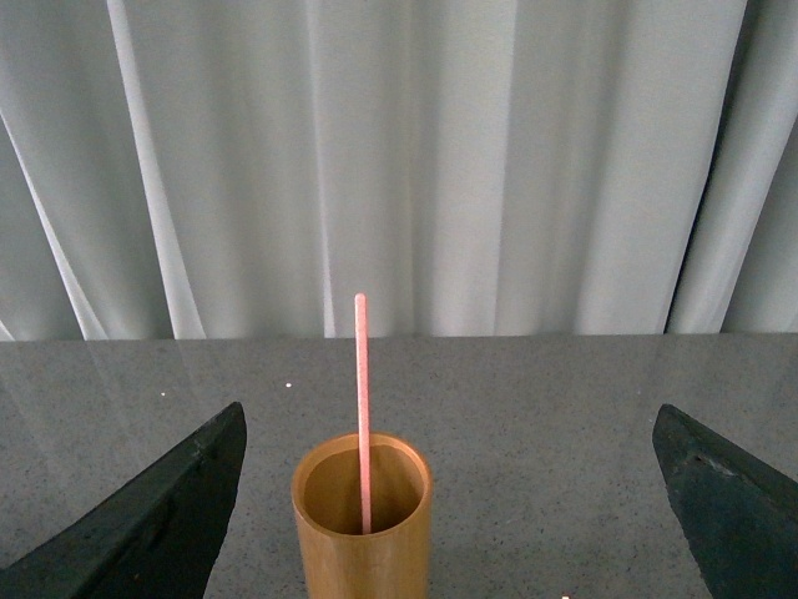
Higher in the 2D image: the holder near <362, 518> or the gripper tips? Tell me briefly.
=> In the 2D image, the gripper tips appear higher than the holder near <362, 518>.
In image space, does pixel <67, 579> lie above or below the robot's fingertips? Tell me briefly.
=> Pixel <67, 579> appears below the robot's fingertips in the image.
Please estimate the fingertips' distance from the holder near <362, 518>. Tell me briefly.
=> About 26.8 centimetres from the holder near <362, 518>.
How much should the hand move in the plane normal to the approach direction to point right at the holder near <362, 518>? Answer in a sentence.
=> Move the gripper 3.4 centimetres to the left and 22.4 centimetres down.
